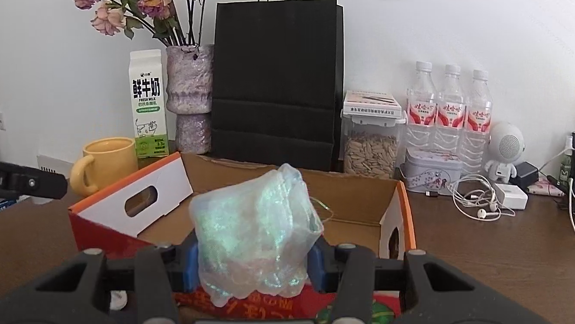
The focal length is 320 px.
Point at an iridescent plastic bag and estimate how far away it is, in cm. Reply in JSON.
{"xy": [258, 228], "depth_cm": 11.7}
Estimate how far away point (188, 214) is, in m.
0.445
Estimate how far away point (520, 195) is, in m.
0.421
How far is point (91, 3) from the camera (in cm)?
63.8
